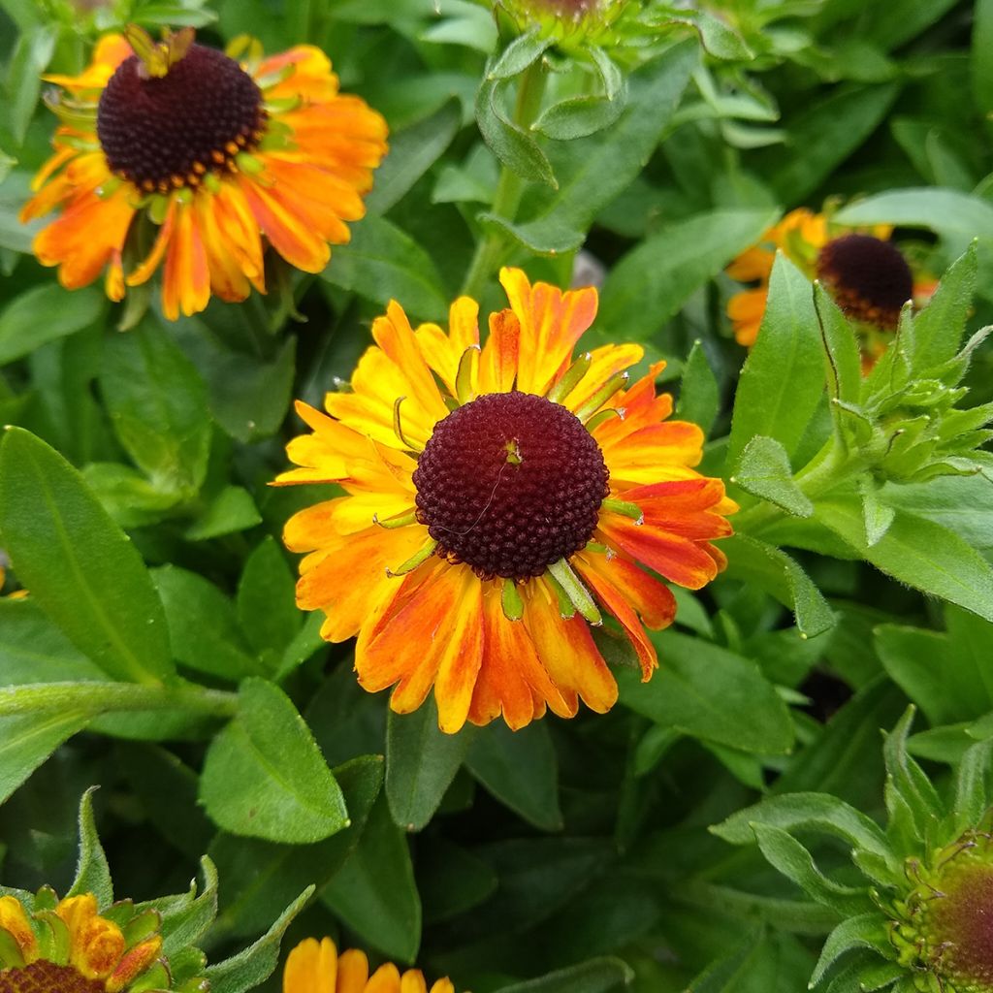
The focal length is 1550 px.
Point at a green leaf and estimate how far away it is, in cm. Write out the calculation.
Pixel: (781, 368)
Edge pixels: (733, 464), (798, 271)
Size in pixels = sqrt((798 - 733)^2 + (464 - 271)^2) = 204 px
Real size: about 2.8 cm
Distance = focal length * real size / size in pixels = 1550 * 2.8 / 204 = 21.3 cm
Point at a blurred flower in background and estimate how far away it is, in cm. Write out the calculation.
Pixel: (200, 168)
Edge pixels: (27, 204), (384, 135)
Size in pixels = sqrt((384 - 27)^2 + (204 - 135)^2) = 364 px
Real size: about 5.4 cm
Distance = focal length * real size / size in pixels = 1550 * 5.4 / 364 = 23.0 cm
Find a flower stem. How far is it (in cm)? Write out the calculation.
Pixel: (505, 186)
Edge pixels: (473, 299), (539, 58)
Size in pixels = sqrt((539 - 473)^2 + (299 - 58)^2) = 250 px
Real size: about 3.8 cm
Distance = focal length * real size / size in pixels = 1550 * 3.8 / 250 = 23.6 cm
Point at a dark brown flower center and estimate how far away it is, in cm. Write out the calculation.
Pixel: (510, 486)
Edge pixels: (417, 509), (602, 460)
Size in pixels = sqrt((602 - 417)^2 + (509 - 460)^2) = 191 px
Real size: about 2.3 cm
Distance = focal length * real size / size in pixels = 1550 * 2.3 / 191 = 18.7 cm
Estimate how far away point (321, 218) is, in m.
0.229
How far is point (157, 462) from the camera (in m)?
0.240
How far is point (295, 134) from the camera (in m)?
0.238
